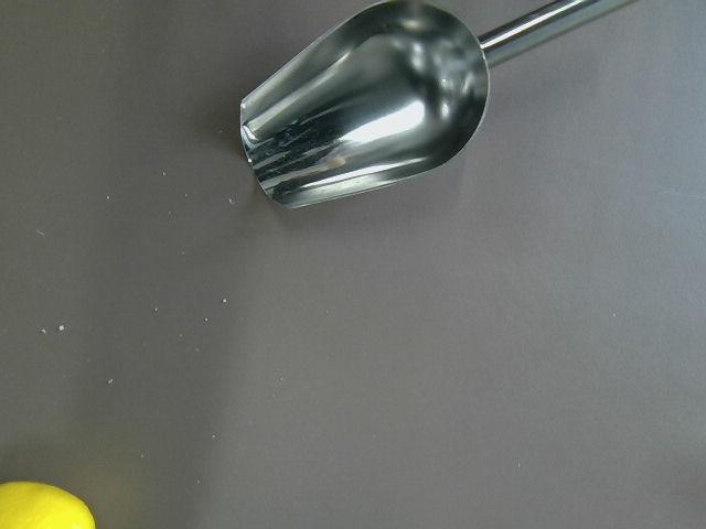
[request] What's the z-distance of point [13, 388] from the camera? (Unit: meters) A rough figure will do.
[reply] 0.32 meters
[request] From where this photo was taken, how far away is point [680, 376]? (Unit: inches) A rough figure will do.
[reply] 13 inches
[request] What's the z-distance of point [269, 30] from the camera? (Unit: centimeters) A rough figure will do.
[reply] 32 centimeters
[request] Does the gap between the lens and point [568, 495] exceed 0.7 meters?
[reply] no
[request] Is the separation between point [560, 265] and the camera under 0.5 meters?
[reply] yes
